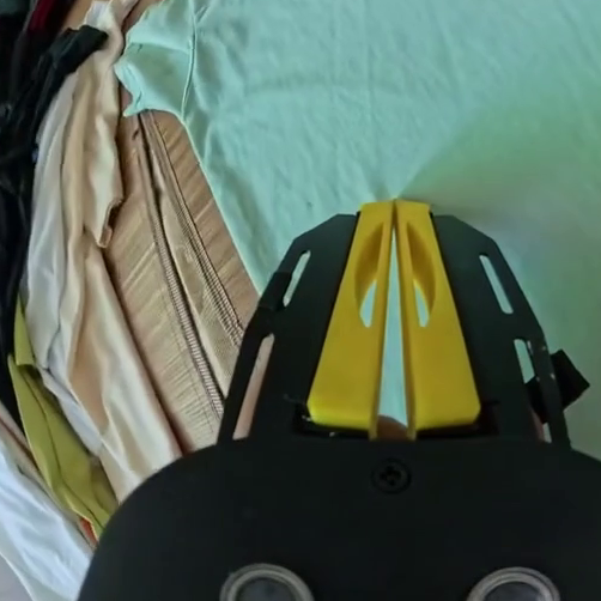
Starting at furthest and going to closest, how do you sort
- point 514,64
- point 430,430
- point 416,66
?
1. point 416,66
2. point 514,64
3. point 430,430

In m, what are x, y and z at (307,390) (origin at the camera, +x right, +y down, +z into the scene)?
(0.001, 0.019, 0.073)

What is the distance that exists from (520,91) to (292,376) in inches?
7.66

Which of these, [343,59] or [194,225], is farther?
[194,225]

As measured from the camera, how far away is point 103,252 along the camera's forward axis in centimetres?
40.8

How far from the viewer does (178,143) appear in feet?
1.036

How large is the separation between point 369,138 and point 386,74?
0.050 meters

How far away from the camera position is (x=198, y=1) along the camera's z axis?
0.984ft

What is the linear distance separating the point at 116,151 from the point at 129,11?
329 millimetres

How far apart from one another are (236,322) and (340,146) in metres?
0.151

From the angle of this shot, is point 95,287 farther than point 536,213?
Yes

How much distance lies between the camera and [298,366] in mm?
78

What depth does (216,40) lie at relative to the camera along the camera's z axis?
27.7cm

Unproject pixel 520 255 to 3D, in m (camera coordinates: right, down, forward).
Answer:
(0.111, -0.019, 0.147)

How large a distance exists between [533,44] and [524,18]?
0.080 ft

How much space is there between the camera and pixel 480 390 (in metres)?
0.065

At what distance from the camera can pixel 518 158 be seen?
0.474ft

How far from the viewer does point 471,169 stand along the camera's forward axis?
16.1 centimetres

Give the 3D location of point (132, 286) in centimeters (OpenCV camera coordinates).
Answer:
(-18.6, -0.7, 36.2)

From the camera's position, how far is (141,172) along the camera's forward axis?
354mm

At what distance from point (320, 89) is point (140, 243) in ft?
0.805

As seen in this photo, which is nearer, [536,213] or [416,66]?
[536,213]

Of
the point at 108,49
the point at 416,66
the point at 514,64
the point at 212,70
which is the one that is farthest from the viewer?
the point at 108,49
